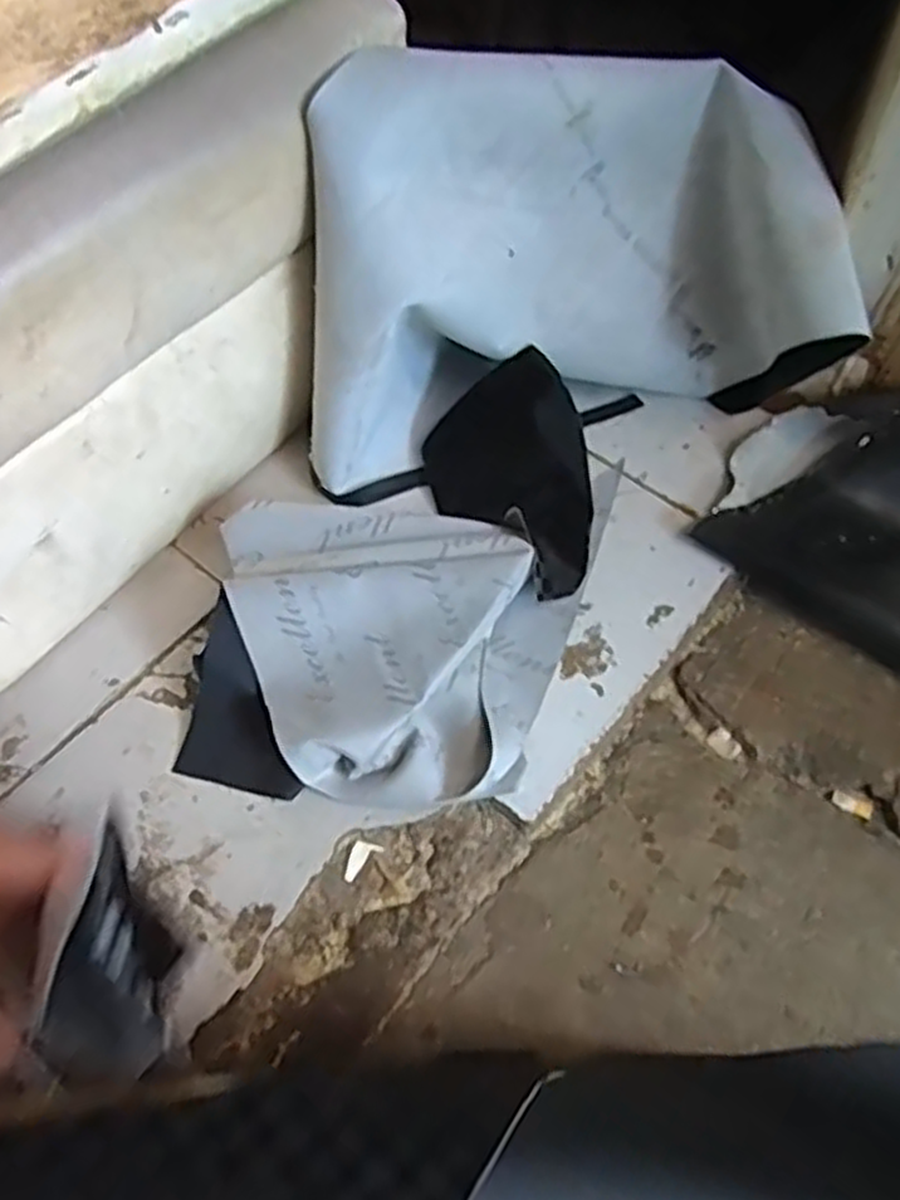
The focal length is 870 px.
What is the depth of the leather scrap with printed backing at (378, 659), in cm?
63.8
